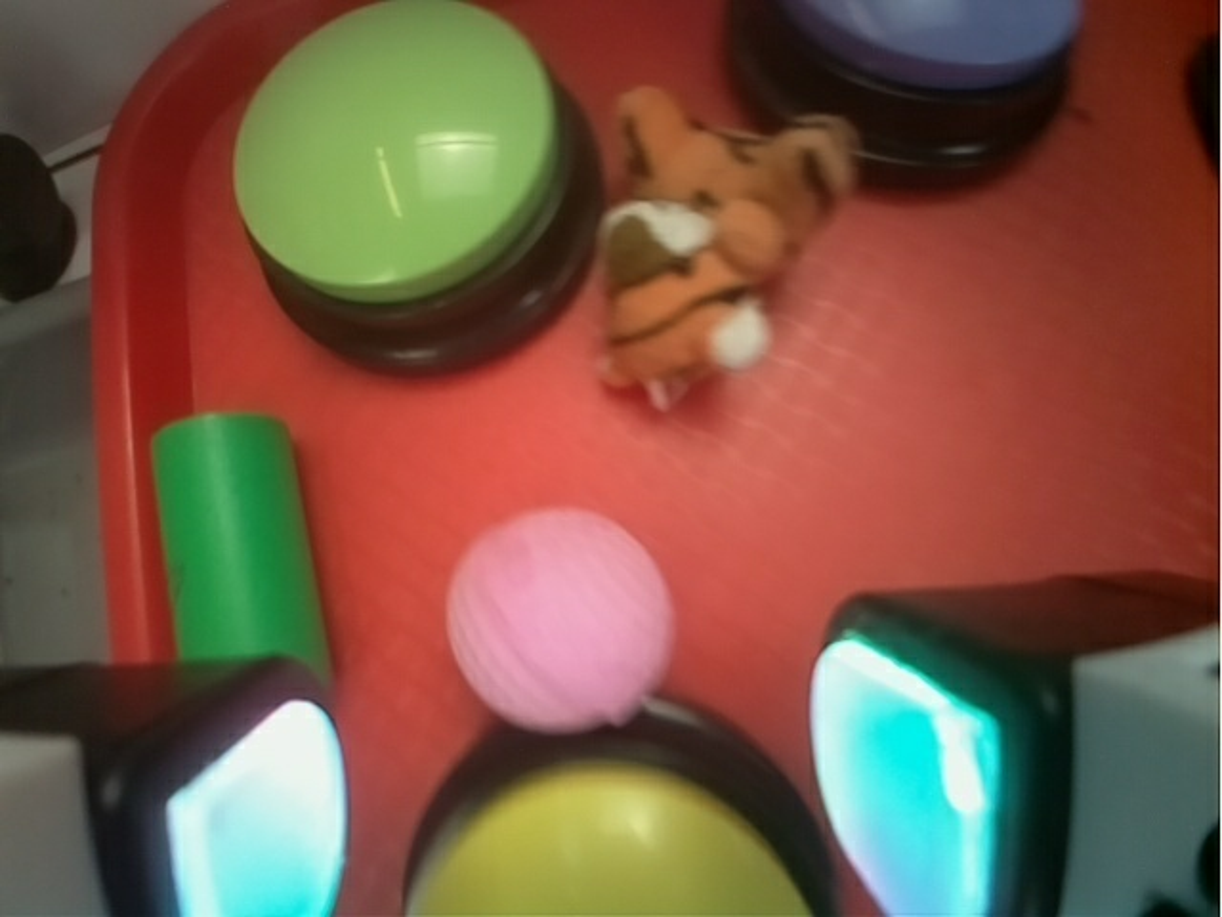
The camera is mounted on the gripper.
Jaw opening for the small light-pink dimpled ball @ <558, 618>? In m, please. 0.041 metres
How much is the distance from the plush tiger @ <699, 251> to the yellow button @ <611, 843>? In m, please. Best guess: 0.105 metres.
